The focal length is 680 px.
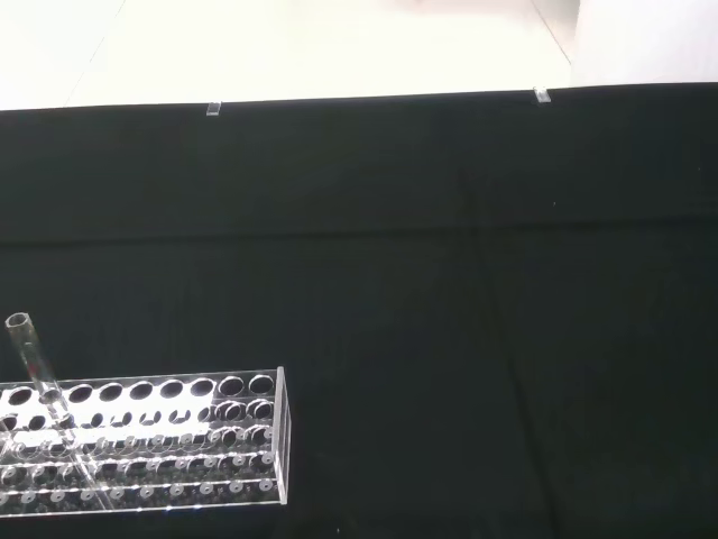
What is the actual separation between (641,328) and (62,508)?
0.553 meters

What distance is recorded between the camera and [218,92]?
2198mm

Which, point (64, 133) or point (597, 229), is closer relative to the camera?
point (597, 229)

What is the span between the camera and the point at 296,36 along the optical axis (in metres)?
2.509

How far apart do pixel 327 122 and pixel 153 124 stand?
256mm

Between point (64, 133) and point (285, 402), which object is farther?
point (64, 133)

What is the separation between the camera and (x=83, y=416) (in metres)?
0.566

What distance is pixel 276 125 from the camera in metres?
1.014

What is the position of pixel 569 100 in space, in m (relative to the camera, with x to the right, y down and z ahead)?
(0.318, -0.262, 1.062)

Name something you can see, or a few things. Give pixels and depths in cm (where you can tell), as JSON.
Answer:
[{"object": "pale floor", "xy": [315, 46], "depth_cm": 244.5}, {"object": "clear plastic rack", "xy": [147, 439]}]

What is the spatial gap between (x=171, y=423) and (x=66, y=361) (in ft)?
0.566

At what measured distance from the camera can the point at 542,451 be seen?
23.00 inches

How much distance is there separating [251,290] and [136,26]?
217.3 centimetres

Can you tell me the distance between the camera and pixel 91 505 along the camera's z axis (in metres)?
0.550

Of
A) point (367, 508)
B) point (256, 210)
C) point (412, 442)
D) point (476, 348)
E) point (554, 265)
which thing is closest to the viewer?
point (367, 508)

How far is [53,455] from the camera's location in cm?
58.2

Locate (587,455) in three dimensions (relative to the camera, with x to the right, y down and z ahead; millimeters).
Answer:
(189, 156, 582)

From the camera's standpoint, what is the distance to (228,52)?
2.410 metres
